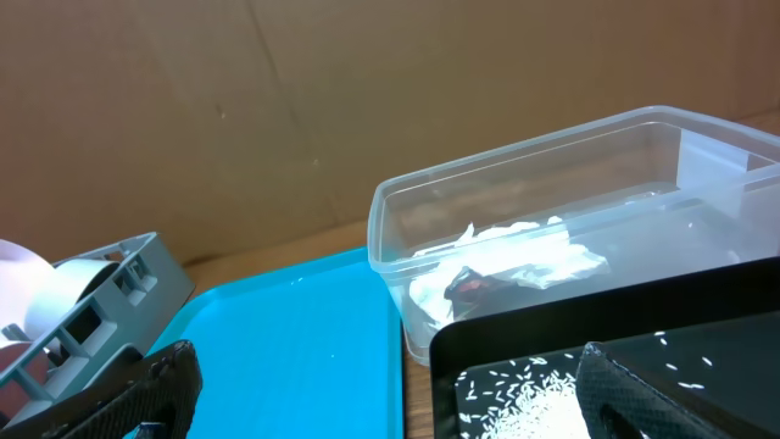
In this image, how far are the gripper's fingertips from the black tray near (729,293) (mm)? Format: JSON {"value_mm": 301}
